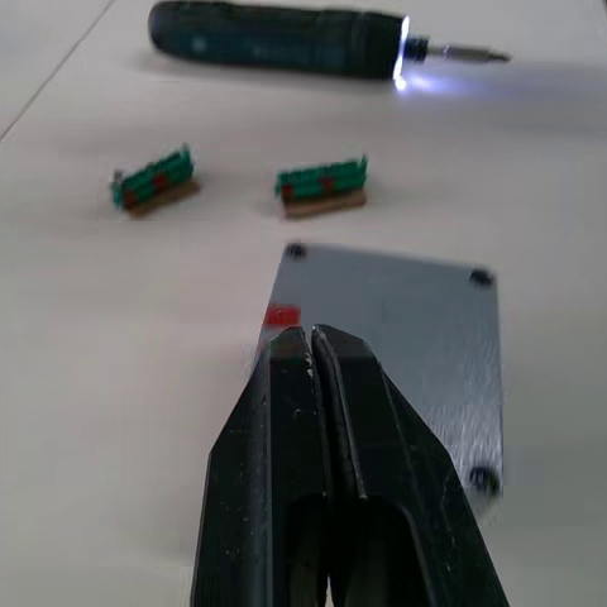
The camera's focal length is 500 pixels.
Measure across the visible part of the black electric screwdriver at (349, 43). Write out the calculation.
Physical size ~ 23.7 cm
Edge pixels: (150, 28), (505, 55)
Apparent size = sqrt((505 - 150)**2 + (55 - 28)**2) = 356 px
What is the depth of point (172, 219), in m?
0.26
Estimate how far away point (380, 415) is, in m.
0.07
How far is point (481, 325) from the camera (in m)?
0.15
